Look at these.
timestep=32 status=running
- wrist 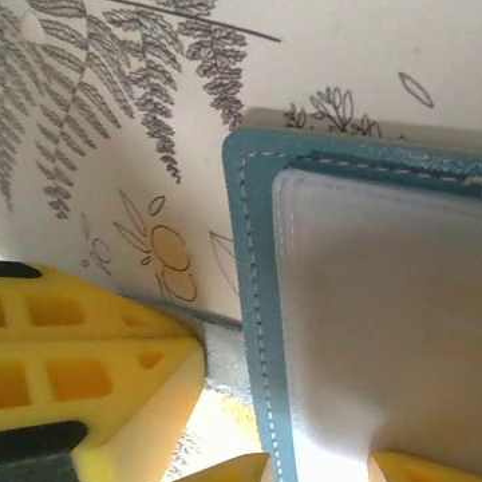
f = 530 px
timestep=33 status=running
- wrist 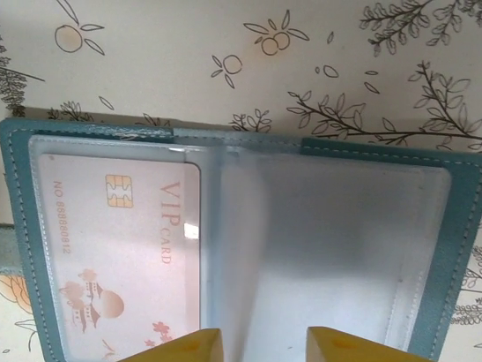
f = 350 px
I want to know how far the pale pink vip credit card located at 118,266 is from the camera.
12.7 centimetres.
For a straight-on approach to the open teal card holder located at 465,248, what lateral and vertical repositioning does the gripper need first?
7.4 centimetres right, 0.7 centimetres up.
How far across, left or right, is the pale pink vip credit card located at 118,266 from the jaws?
5.3 centimetres left.
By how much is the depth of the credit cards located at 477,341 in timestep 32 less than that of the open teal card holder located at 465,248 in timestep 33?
5.4 centimetres.
